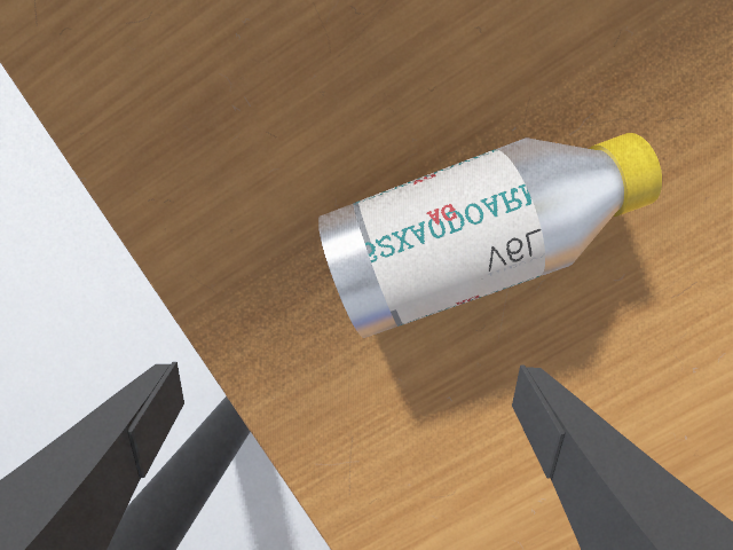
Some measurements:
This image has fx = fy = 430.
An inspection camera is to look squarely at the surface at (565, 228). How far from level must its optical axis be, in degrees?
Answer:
71°.
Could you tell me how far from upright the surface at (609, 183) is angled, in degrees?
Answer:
60°.
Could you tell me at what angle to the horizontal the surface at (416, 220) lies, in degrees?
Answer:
27°.
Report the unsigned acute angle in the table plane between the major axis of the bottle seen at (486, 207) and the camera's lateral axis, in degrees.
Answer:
20°.
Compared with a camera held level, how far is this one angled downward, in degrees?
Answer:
82°.
